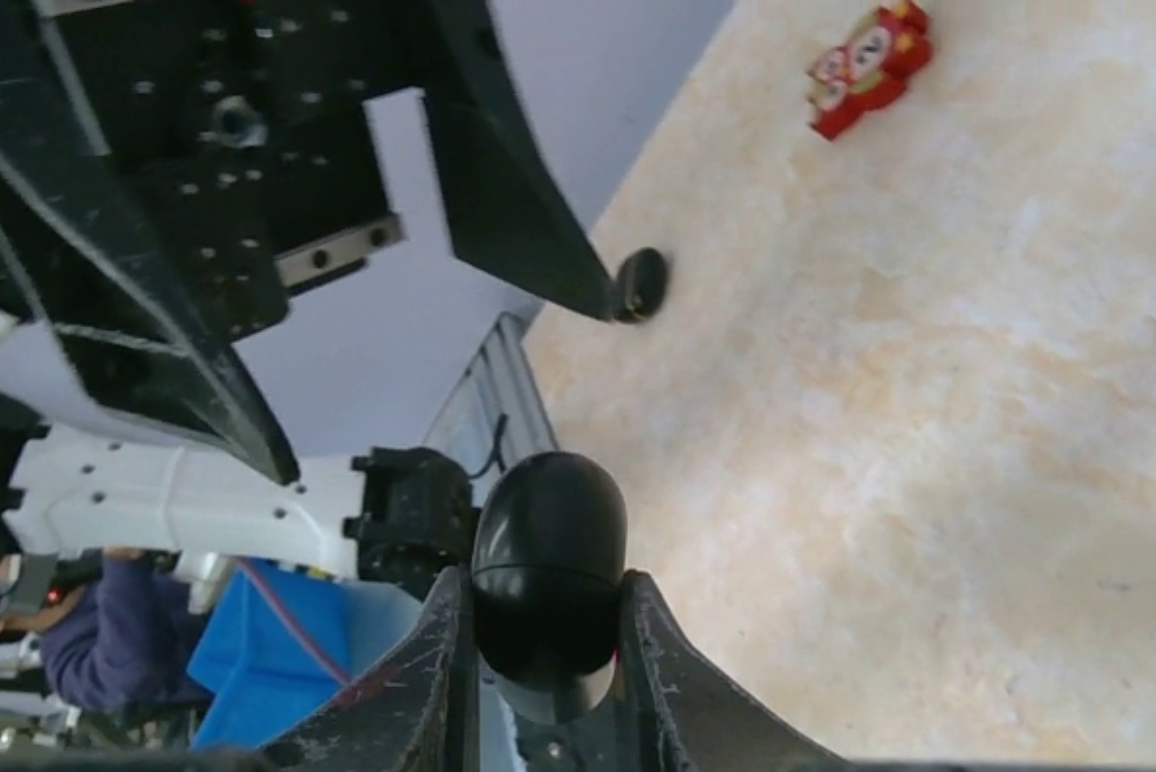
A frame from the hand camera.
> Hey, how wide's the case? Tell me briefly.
The case: about 23 millimetres.
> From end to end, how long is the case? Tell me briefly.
Roughly 44 millimetres at its longest.
